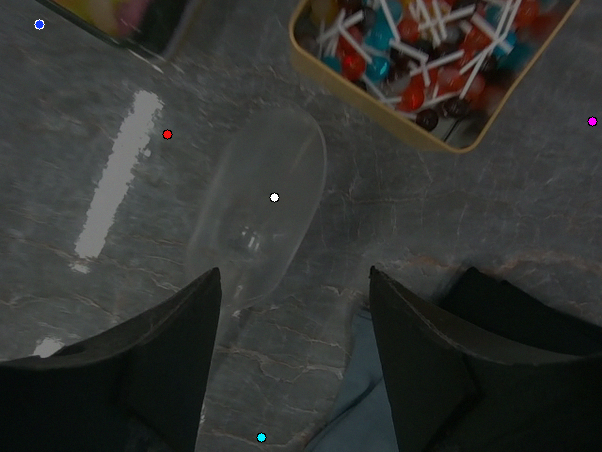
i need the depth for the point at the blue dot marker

21.4 cm.

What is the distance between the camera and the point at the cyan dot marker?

28.3 cm.

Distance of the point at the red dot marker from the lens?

23.0 cm.

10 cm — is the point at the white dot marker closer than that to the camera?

Nope.

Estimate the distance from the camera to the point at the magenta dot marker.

24.0 cm.

